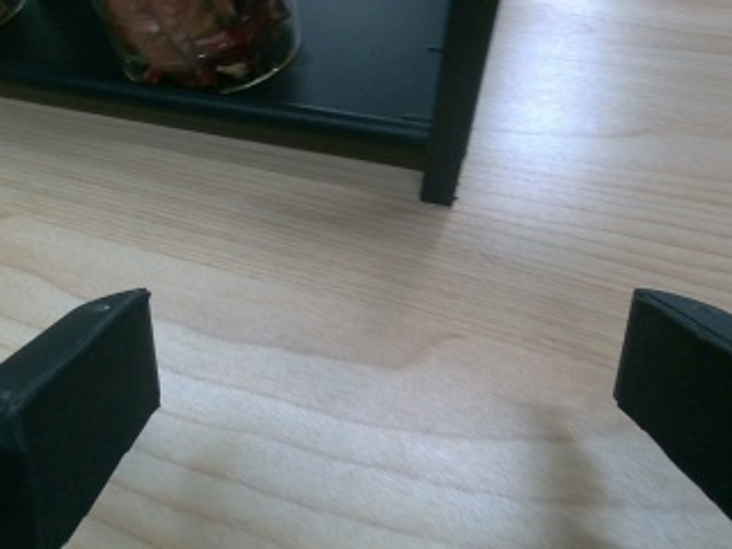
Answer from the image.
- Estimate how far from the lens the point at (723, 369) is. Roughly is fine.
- 7 centimeters
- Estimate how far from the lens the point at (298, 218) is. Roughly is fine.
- 15 centimeters
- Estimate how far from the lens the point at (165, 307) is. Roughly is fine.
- 13 centimeters
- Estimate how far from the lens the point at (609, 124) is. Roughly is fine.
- 17 centimeters
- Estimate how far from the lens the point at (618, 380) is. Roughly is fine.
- 10 centimeters
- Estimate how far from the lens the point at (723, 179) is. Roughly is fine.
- 16 centimeters
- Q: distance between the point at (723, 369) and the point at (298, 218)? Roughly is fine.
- 11 centimeters
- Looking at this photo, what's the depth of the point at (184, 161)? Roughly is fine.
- 16 centimeters
